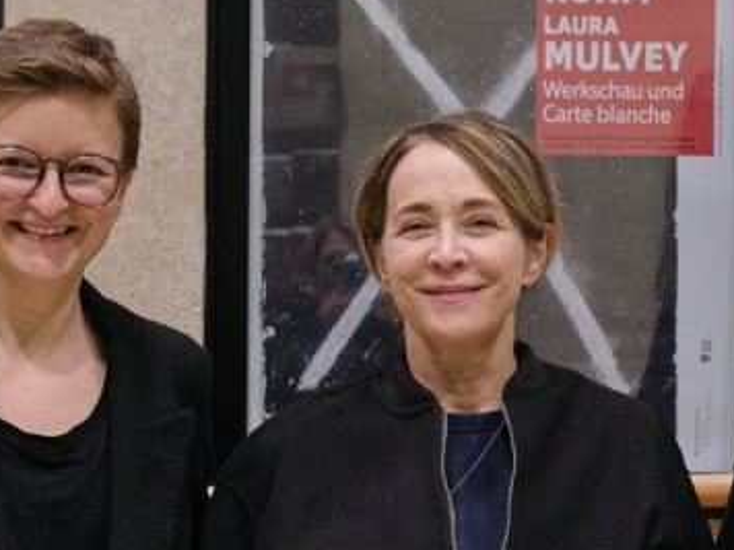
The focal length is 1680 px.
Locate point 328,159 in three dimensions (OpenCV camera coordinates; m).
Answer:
(-0.07, -0.23, 3.36)

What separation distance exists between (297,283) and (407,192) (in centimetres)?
126

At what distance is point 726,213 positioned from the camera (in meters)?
3.35

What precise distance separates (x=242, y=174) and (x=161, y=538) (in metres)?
1.37

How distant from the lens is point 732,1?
11.0 feet

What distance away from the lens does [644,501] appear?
2.10 metres

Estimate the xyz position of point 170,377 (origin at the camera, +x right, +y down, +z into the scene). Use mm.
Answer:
(-255, 134, 2192)

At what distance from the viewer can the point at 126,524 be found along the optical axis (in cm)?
205

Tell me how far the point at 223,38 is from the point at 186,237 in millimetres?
398

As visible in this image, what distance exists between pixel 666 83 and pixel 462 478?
1.48 meters

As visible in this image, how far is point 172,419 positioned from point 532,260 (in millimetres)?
503

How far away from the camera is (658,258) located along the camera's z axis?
3345 mm

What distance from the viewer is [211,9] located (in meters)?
3.35

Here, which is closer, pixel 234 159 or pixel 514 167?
pixel 514 167

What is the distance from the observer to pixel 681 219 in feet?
11.0

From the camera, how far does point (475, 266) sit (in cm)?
207

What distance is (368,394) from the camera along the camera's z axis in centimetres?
221

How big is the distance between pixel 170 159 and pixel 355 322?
1.59ft

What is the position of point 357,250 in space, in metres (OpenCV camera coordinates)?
(-0.02, -0.05, 3.38)

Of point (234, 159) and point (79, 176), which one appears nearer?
point (79, 176)

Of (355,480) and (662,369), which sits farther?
(662,369)
